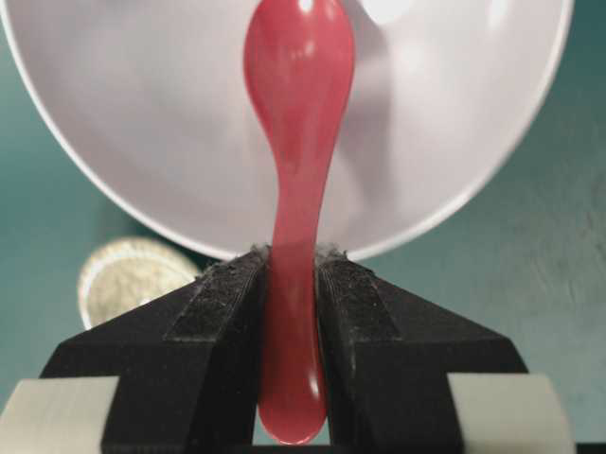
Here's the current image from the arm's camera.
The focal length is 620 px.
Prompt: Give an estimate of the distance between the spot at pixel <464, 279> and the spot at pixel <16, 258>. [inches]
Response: 8.3 in

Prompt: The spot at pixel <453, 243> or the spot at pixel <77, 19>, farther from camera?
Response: the spot at pixel <453, 243>

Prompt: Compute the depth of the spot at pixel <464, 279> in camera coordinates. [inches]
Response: 10.1 in

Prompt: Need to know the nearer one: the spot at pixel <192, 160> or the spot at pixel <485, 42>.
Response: the spot at pixel <485, 42>

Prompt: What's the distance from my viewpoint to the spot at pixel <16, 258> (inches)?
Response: 11.7 in

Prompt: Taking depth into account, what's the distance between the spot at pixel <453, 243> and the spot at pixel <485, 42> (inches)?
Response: 3.7 in

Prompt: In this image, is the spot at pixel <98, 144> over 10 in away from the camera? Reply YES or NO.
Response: NO

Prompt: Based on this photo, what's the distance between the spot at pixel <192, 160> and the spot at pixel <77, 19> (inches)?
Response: 2.2 in

